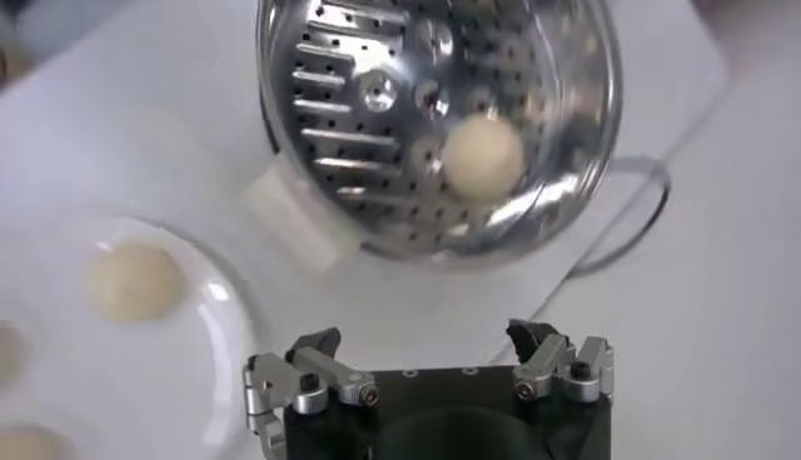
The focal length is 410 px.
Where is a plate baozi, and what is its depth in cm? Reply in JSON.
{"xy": [134, 280], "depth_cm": 42.9}
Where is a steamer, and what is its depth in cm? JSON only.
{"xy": [413, 114], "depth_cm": 37.3}
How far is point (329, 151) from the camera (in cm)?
35.1
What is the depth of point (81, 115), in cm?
41.2
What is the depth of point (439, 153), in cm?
38.2
